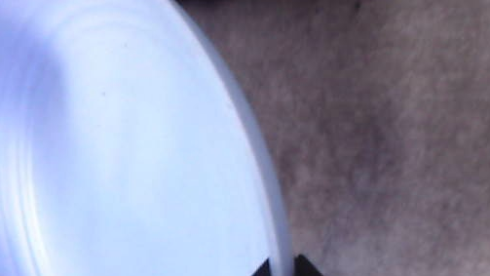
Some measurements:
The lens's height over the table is 0.191 m.
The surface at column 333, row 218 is 0.000 m above the table.
